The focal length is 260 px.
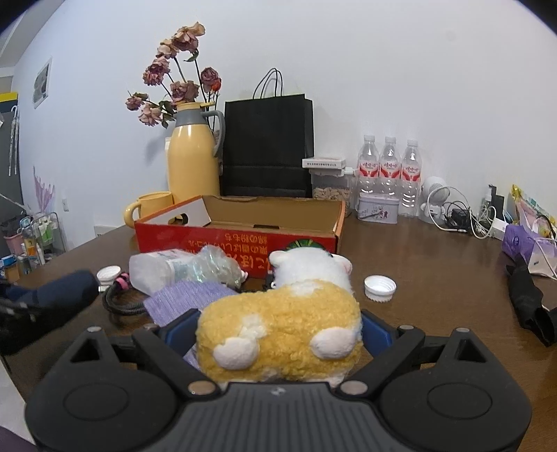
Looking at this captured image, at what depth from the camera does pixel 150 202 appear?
1.875ft

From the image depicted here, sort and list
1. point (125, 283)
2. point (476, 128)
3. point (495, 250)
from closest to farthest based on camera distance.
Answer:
point (125, 283), point (495, 250), point (476, 128)

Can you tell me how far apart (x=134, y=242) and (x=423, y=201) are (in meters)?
0.764

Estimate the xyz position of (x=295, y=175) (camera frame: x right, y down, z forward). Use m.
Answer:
(0.042, -0.201, 0.670)

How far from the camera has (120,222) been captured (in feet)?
3.693

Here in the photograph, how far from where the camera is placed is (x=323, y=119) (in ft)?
2.286

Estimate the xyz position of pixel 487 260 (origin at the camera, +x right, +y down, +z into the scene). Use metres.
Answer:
(0.425, 0.020, 0.403)

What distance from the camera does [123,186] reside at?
1.039 metres

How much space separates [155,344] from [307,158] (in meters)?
0.657

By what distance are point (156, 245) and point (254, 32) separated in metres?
0.768

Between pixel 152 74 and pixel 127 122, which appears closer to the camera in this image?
pixel 152 74

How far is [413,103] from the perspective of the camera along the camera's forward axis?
0.589 metres

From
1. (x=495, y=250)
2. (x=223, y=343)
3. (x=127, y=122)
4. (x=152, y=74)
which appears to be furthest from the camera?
(x=127, y=122)

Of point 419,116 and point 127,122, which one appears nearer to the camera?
point 419,116

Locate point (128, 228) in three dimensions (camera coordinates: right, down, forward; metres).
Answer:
(-0.398, -0.058, 0.602)

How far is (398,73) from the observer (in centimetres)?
56.5

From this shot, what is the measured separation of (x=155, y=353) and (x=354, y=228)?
21.83 inches

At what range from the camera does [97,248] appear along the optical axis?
478 millimetres

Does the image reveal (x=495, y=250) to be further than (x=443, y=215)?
No

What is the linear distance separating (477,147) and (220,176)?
80.2 centimetres

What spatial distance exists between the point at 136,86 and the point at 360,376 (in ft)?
4.092

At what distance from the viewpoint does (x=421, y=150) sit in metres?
0.635

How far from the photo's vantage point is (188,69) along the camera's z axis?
0.740 m
